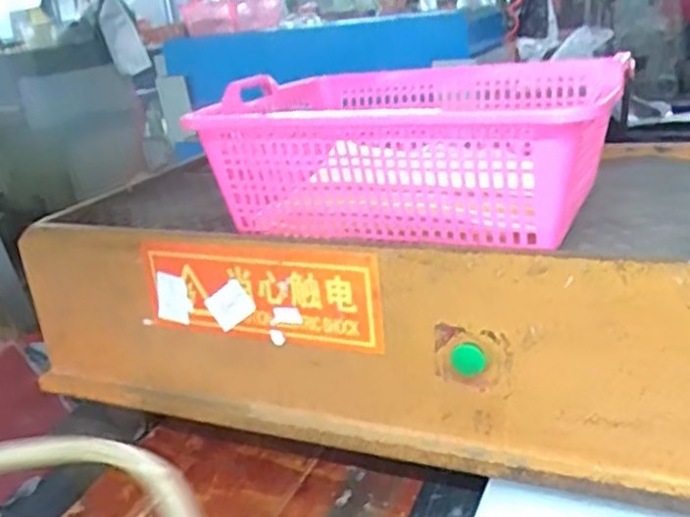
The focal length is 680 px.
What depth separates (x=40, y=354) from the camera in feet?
7.288

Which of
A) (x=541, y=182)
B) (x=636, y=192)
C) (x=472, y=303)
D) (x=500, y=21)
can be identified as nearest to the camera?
(x=541, y=182)

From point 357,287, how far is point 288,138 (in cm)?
19.1

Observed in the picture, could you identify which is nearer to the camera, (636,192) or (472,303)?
(472,303)

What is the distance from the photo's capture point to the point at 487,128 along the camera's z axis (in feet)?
2.217

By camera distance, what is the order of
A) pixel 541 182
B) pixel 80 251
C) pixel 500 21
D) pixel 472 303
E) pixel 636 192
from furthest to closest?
pixel 500 21 → pixel 80 251 → pixel 636 192 → pixel 472 303 → pixel 541 182

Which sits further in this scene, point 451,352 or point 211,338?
point 211,338

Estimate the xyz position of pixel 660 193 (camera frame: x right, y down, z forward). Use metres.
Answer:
(0.399, -0.083, 0.864)

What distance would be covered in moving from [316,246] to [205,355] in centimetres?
24.9

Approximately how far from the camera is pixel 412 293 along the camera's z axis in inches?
30.36

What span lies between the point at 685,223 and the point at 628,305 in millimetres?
170

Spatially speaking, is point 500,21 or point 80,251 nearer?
point 80,251

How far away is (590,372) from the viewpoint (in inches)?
28.63

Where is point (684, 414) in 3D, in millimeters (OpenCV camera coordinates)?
(349, 161, 701)

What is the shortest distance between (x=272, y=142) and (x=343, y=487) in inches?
18.27

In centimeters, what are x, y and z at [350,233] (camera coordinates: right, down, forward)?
(0.6, -3.0, 81.1)

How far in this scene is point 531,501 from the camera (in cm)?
76.4

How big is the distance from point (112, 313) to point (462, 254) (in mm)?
580

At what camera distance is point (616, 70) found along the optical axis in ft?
2.367

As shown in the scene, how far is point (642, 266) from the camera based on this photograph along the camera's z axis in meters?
0.661

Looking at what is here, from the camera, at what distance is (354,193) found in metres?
0.782

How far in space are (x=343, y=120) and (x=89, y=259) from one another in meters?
0.498

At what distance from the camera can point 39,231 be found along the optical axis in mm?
1025
